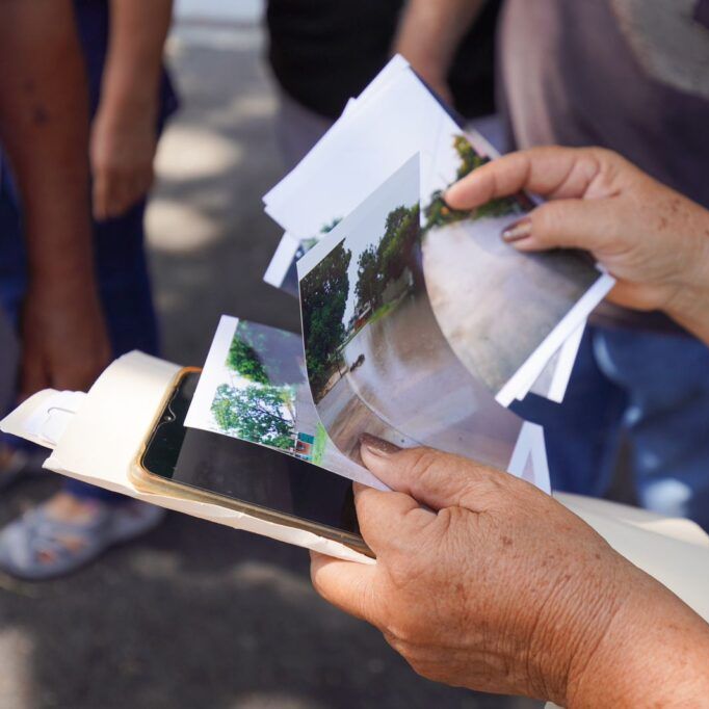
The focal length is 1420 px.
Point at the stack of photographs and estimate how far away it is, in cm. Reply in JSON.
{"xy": [400, 303], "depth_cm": 62.9}
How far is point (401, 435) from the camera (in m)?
0.612
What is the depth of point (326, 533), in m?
0.580
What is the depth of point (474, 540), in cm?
55.5
